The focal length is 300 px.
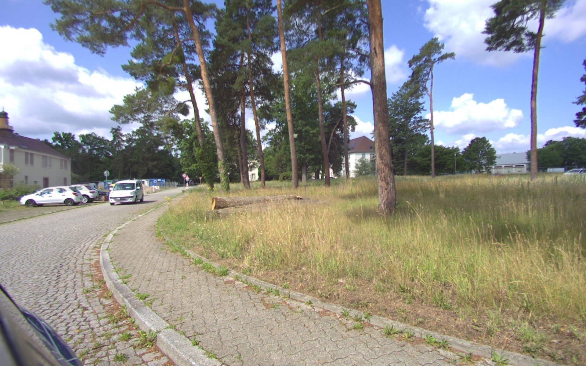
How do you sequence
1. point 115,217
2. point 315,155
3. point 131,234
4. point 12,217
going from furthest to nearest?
point 315,155, point 12,217, point 115,217, point 131,234

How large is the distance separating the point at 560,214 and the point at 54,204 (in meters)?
29.6

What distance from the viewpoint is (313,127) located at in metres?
63.5

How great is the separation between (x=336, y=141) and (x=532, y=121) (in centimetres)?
4777

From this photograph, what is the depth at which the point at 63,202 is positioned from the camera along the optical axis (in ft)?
78.6

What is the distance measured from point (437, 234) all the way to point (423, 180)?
9629 mm

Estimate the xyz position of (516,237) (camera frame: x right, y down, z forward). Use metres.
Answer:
(3.45, 0.82, 4.60)

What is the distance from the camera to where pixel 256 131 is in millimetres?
31100

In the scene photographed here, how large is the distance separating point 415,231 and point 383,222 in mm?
722

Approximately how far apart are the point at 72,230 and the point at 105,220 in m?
3.30

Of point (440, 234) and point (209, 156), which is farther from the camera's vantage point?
point (209, 156)

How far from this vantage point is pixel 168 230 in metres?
8.38

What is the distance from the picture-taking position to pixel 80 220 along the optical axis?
541 inches

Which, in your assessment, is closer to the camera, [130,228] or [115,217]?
[130,228]

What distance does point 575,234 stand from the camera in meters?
3.80

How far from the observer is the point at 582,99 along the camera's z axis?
2850 cm

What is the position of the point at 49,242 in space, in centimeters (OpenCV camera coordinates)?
(-664, 162, 845)

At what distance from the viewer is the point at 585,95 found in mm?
28688

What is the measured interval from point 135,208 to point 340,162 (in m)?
55.2

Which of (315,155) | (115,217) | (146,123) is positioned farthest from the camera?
(315,155)

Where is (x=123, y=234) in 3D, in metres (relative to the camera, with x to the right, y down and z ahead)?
(-4.89, 1.52, 9.02)

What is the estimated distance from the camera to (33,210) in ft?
72.4

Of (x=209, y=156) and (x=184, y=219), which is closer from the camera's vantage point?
(x=184, y=219)
